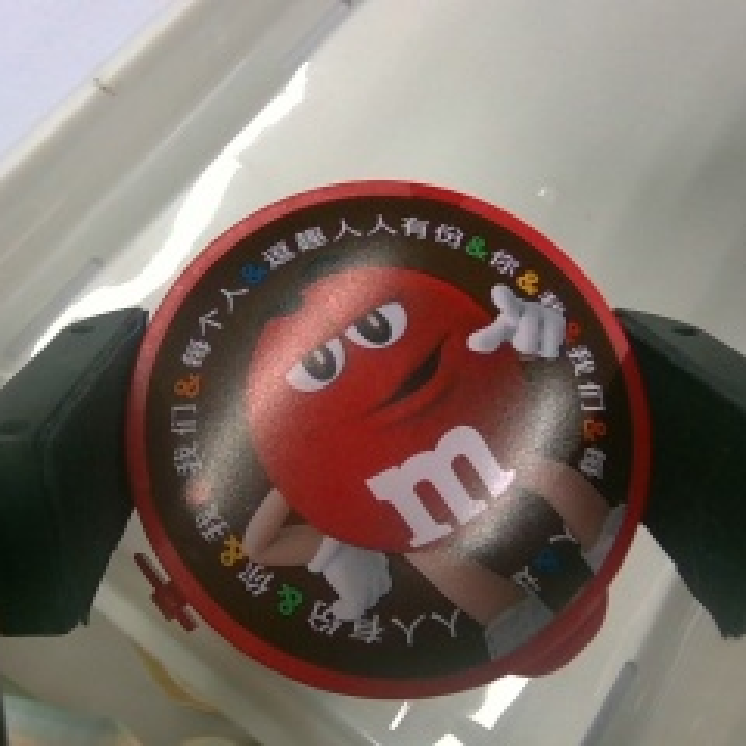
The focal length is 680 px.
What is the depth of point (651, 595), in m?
0.176
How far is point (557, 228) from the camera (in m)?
0.202
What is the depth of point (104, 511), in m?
0.085
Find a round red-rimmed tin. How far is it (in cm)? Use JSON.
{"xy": [390, 421], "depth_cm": 8.8}
